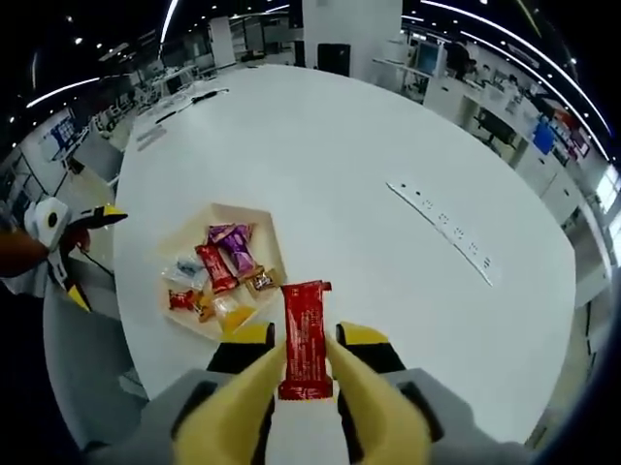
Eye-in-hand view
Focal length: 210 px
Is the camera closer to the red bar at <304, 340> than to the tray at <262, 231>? Yep.
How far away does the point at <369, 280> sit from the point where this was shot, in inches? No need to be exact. It's about 11 inches away.
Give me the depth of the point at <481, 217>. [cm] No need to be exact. 33 centimetres, roughly.
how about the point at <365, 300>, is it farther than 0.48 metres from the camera Nope.
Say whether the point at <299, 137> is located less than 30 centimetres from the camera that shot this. Nope.
